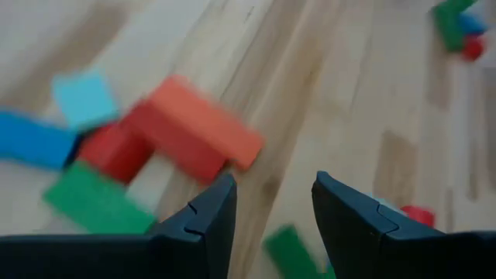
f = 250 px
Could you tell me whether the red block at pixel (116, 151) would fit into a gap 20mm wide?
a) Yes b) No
b) No
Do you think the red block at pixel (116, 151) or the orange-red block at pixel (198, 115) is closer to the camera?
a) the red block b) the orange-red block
a) the red block
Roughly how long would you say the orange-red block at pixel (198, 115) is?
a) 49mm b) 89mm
b) 89mm
